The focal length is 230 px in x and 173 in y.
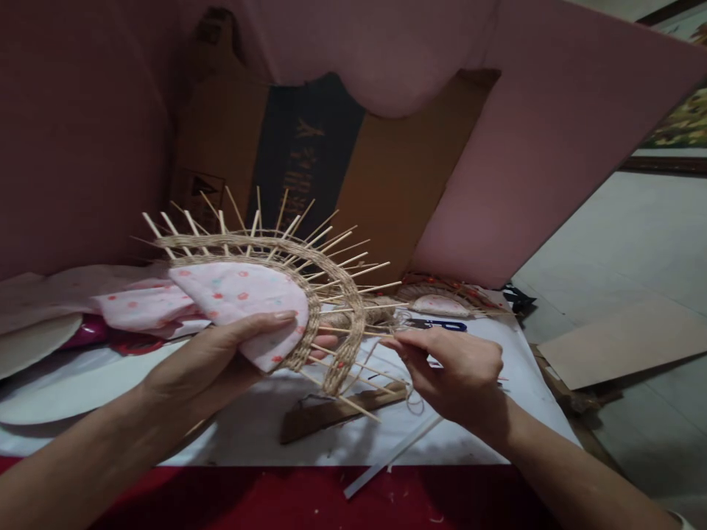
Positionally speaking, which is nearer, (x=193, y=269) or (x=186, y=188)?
(x=193, y=269)

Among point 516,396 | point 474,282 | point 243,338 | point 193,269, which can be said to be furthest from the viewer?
point 474,282

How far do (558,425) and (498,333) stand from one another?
183 mm

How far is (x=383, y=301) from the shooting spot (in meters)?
0.397

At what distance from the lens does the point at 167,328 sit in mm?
315

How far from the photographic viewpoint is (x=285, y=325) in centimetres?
20.5

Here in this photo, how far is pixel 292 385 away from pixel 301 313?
14.9 cm

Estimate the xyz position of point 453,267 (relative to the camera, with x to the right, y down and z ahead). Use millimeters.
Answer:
(261, 9, 570)

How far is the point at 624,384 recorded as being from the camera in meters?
0.861

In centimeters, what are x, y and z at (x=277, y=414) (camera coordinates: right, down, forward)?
(-7.8, 21.0, 25.1)

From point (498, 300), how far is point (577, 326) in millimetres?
1057

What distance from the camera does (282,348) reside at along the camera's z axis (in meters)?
0.199

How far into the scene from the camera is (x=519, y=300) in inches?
55.42

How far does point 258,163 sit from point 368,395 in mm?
466

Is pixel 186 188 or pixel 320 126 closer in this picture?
pixel 320 126

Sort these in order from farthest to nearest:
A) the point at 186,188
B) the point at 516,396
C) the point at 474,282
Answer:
the point at 474,282 → the point at 186,188 → the point at 516,396

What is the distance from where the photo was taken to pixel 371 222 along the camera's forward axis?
41.1 cm

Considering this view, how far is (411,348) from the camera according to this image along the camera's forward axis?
0.188m

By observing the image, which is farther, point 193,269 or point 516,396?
point 516,396

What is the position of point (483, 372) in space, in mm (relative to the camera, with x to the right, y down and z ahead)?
(91, 101, 151)

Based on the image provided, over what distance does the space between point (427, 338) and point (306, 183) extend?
359 mm

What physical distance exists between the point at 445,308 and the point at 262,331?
37.1 centimetres

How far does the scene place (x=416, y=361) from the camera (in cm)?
18.6
